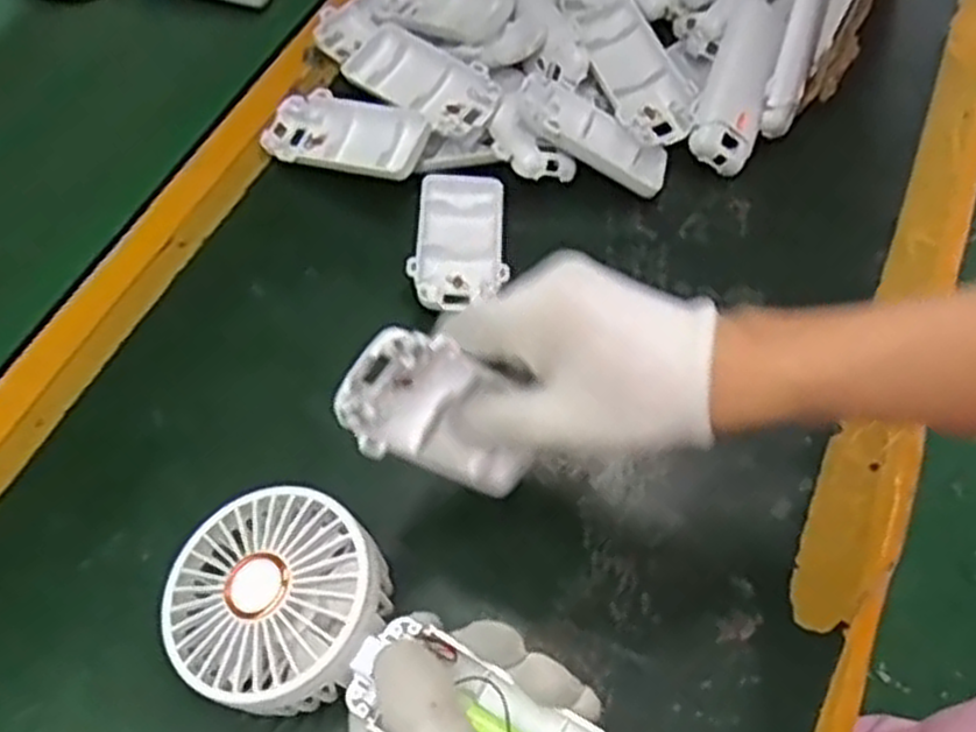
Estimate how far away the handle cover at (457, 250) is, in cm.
50.5
